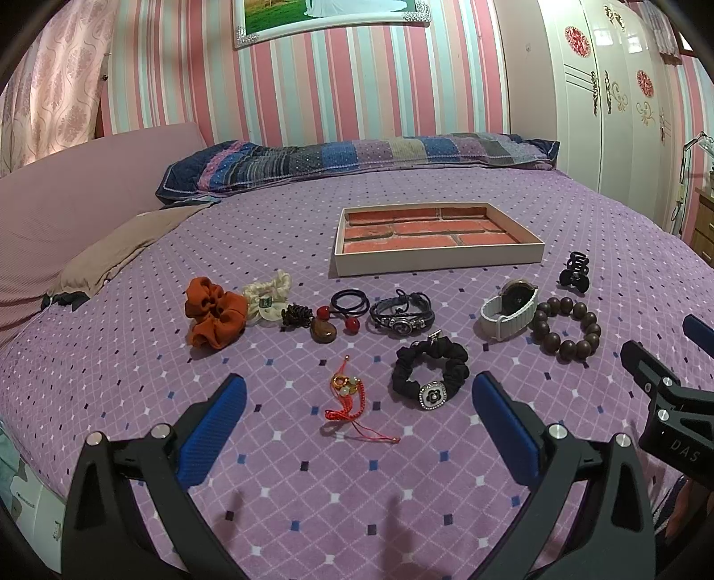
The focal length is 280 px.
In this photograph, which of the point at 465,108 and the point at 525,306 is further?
the point at 465,108

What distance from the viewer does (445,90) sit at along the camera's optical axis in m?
1.45

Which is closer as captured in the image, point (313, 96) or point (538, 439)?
point (538, 439)

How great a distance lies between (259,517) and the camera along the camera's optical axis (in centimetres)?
14.0

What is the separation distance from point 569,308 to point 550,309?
0.03m

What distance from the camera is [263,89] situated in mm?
1449

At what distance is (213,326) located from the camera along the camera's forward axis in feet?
0.90

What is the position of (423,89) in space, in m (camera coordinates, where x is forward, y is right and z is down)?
(1.461, 0.444, -1.379)

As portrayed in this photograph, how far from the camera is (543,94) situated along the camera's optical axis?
1.01m

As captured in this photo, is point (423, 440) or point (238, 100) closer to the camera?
point (423, 440)

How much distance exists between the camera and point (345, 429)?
200mm

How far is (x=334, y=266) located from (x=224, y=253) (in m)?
0.28

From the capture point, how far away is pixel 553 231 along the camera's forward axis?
0.48m

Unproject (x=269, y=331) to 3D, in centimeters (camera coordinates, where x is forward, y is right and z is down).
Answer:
(30.1, -10.1, 4.5)

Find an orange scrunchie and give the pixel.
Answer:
[214,317]

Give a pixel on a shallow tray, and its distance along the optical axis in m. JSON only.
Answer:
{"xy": [437, 263], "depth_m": 0.379}

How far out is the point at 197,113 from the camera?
4.892 ft

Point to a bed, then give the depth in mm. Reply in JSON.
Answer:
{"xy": [134, 402], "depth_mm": 213}

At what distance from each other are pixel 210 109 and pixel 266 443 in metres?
2.22

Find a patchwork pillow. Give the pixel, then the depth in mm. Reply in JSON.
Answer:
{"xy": [357, 156], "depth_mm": 1168}

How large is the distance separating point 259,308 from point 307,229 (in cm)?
32.5
